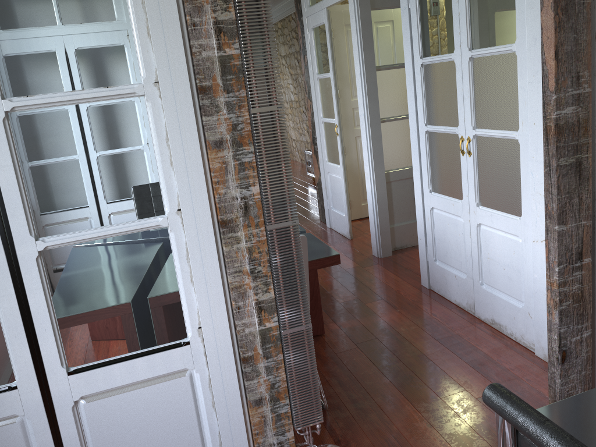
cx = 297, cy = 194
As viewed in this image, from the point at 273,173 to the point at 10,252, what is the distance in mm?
851

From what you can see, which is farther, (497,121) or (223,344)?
(497,121)

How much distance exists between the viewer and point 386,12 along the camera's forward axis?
166 inches

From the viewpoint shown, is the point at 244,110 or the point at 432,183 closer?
the point at 244,110

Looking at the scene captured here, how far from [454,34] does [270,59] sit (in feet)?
5.43

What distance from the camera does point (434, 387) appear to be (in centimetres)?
257

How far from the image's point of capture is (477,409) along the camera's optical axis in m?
2.37

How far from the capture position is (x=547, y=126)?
2027 mm

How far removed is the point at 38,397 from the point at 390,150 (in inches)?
133

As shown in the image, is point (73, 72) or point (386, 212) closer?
point (73, 72)

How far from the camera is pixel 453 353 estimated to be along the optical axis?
112 inches

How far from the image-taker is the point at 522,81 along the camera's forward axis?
248 centimetres

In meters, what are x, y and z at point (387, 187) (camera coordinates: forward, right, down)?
(4.50, 0.78, -0.07)

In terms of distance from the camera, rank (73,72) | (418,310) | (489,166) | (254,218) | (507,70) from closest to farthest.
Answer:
(73,72)
(254,218)
(507,70)
(489,166)
(418,310)

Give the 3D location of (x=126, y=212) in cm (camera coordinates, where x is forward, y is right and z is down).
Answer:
(167, -56, 6)

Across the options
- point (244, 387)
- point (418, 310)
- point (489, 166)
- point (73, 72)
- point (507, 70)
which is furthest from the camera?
point (418, 310)

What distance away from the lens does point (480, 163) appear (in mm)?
2933

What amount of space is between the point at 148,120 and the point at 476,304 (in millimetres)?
2397

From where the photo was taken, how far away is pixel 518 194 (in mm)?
2677

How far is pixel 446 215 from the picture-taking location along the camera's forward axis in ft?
11.0

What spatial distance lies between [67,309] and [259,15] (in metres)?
1.14

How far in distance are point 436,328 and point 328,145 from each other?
8.21 ft

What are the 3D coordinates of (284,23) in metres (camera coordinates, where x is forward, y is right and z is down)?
(9.79, -0.26, -3.25)
